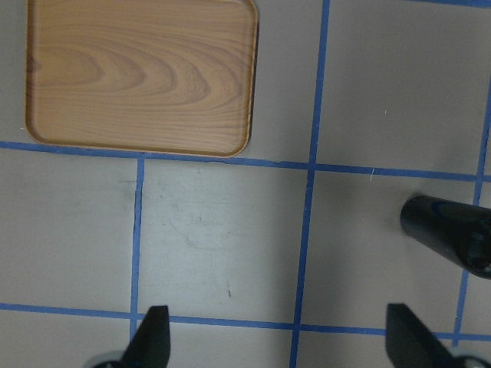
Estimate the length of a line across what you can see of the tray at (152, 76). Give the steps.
Actual span ≈ 30.9 cm
Edges: (26, 74), (253, 78)
Apparent span = √((253 - 26)² + (78 - 74)²) = 227 px
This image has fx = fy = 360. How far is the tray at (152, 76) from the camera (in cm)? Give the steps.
Depth = focal length × actual span / apparent span = 360 × 30.9 / 227 = 49.0 cm
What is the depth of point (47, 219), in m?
0.507
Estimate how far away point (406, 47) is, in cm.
48.8
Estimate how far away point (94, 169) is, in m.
0.500
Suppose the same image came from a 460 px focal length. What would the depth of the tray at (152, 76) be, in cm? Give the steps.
Depth = focal length × actual span / apparent span = 460 × 30.9 / 227 = 62.6 cm
